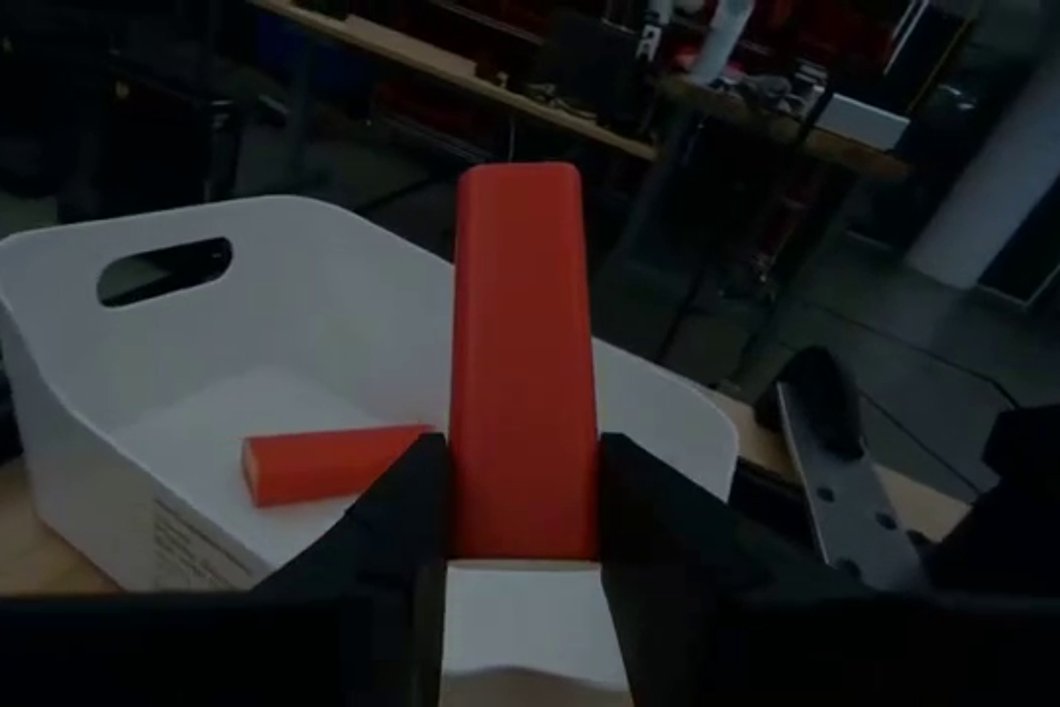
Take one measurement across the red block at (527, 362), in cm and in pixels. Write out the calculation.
True size ≈ 2.4 cm
Edges: (452, 362), (591, 362)
Size in the image = 591 - 452 = 139 px
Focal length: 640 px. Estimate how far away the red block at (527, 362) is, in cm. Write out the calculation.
Depth = focal length · true size / size in the image = 640 · 2.4 / 139 = 11.1 cm
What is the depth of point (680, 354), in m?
2.397
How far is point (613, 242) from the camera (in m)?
2.544
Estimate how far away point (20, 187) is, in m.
2.052
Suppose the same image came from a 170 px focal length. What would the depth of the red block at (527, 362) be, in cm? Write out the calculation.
Depth = focal length · true size / size in the image = 170 · 2.4 / 139 = 2.9 cm
